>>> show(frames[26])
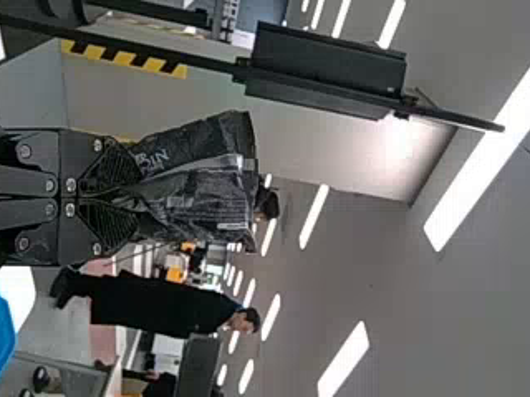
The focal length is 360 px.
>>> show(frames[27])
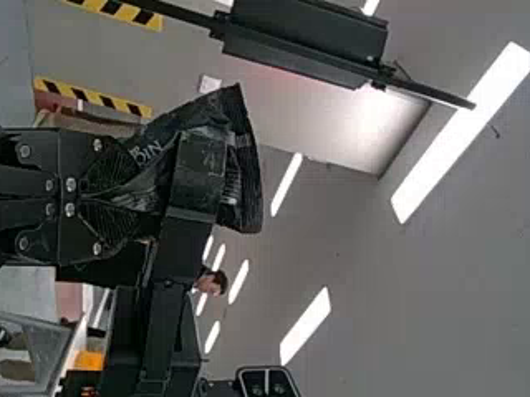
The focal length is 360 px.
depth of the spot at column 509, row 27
2.07 m
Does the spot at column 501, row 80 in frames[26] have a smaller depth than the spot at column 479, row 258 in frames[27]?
no
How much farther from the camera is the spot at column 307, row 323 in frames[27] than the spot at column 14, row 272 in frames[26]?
2.87 m
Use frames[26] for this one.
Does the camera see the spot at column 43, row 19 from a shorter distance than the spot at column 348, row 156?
yes
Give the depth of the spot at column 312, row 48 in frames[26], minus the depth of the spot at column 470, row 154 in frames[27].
-0.50 m
